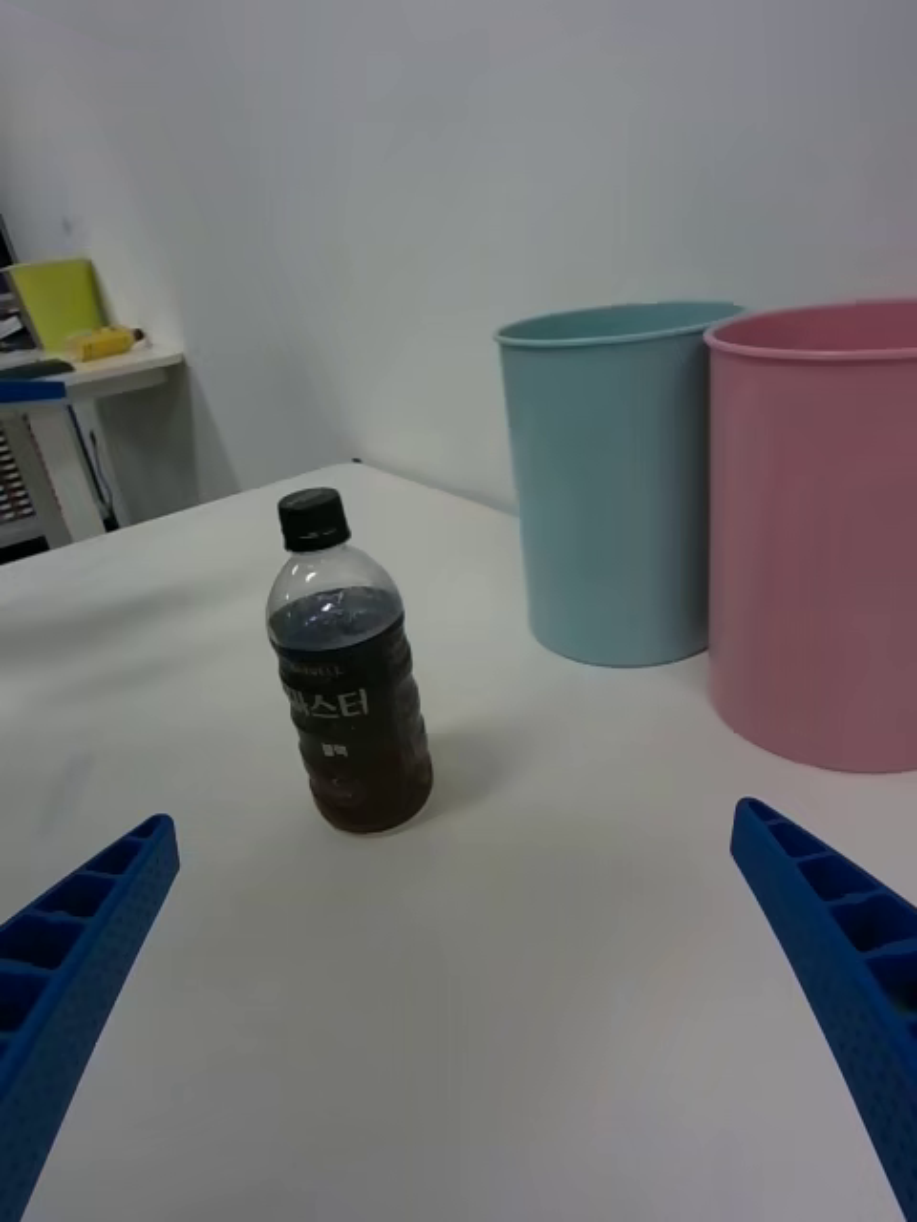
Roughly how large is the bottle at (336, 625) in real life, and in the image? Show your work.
Actual size ~ 18.4 cm
Endpoints: (303, 491), (387, 828)
Size in the image = sqrt((387 - 303)**2 + (828 - 491)**2) = 347 px
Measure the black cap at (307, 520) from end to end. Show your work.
Actual size ~ 3.0 cm
Endpoints: (281, 528), (343, 511)
Size in the image = sqrt((343 - 281)**2 + (528 - 511)**2) = 64 px
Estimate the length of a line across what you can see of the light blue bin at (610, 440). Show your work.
Actual size ~ 26.3 cm
Endpoints: (616, 308), (646, 664)
Size in the image = sqrt((646 - 616)**2 + (664 - 308)**2) = 357 px
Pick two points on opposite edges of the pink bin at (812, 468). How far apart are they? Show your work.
Actual size ~ 26.1 cm
Endpoints: (811, 308), (811, 762)
Size in the image = 762 - 308 = 454 px
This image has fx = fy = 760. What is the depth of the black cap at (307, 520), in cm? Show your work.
Depth = focal length * actual size / size in the image = 760 * 3.0 / 64 = 35.6 cm
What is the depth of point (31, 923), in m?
0.110
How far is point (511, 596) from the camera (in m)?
0.642
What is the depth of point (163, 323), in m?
1.653
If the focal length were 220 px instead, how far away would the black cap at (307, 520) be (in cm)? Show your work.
Depth = focal length * actual size / size in the image = 220 * 3.0 / 64 = 10.3 cm
